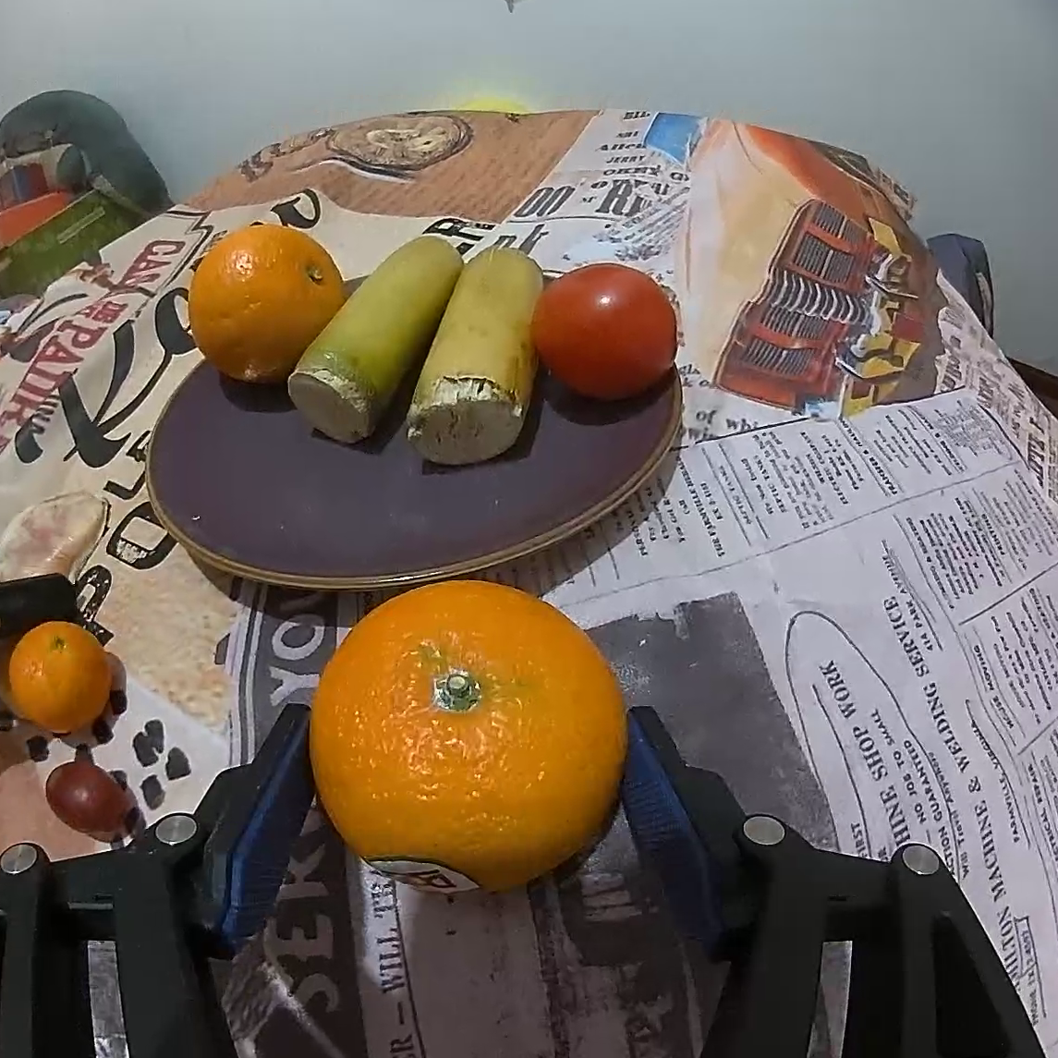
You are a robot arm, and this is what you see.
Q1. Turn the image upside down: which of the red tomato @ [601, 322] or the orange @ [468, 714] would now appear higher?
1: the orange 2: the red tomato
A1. 1

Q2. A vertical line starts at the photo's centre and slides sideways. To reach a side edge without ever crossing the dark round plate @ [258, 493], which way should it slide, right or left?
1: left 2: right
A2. 2

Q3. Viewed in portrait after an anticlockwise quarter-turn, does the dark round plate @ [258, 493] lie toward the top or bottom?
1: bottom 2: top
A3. 1

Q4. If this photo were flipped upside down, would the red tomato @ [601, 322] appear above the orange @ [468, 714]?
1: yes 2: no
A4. 2

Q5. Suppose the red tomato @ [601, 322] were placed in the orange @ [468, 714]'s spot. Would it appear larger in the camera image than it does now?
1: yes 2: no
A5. 1

